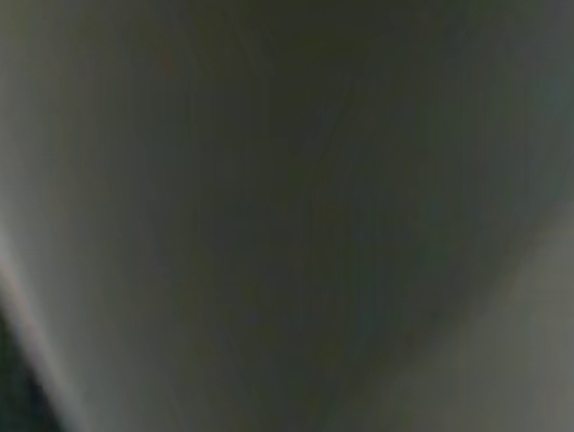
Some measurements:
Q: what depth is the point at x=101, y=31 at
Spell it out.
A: seven centimetres
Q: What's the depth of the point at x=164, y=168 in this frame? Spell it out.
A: seven centimetres
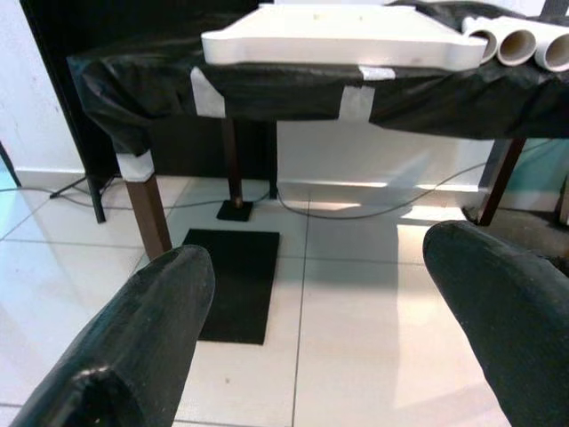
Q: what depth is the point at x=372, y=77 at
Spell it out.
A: forty-seven centimetres
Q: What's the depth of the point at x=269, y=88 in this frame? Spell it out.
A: forty-nine centimetres
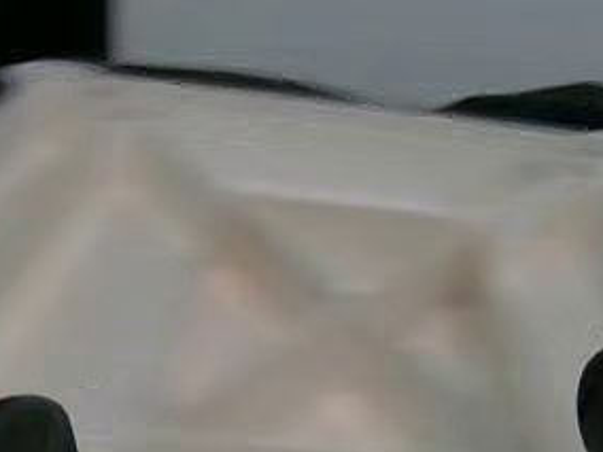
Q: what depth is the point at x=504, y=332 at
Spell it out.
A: twenty-eight centimetres
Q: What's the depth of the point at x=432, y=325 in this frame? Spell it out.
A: twenty-seven centimetres
